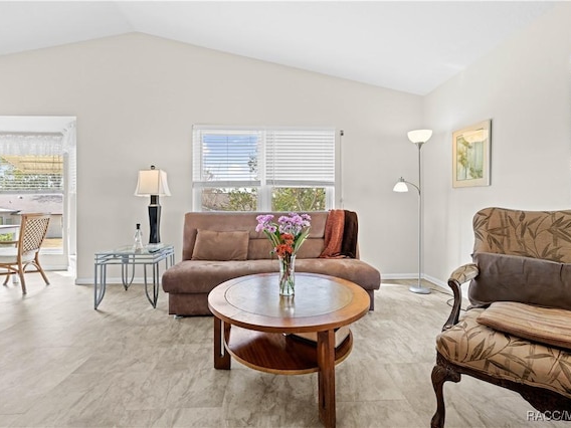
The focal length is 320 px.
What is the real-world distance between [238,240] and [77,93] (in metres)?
2.77

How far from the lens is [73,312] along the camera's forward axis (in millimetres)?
2887

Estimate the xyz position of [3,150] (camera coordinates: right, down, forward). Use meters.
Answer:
(-4.00, -0.91, 4.42)

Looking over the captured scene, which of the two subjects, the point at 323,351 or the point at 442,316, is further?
the point at 442,316

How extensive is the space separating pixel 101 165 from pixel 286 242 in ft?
10.5

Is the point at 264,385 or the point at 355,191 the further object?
the point at 355,191

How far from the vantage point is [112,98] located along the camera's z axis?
3.91m

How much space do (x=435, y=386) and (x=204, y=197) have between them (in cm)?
334

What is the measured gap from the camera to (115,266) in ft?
13.0

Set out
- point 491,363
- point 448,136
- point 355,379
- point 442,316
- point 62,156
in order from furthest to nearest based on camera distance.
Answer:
point 62,156, point 448,136, point 442,316, point 355,379, point 491,363

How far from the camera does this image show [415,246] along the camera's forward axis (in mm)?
4253

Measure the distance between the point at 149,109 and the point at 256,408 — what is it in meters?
3.66

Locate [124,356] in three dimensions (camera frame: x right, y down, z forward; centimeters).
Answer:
(-108, 95, 209)

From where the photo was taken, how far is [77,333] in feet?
8.02

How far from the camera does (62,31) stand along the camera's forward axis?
354 cm

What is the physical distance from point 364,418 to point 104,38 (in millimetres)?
4720

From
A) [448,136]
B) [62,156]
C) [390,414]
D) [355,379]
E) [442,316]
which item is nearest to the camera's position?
[390,414]

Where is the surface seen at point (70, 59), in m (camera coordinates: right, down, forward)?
(-2.64, -1.90, 3.84)

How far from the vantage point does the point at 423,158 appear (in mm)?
4188

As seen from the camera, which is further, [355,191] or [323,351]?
[355,191]

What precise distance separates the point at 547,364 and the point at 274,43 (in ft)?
11.8

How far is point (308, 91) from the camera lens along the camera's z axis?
411 centimetres

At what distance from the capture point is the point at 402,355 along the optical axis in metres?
2.13
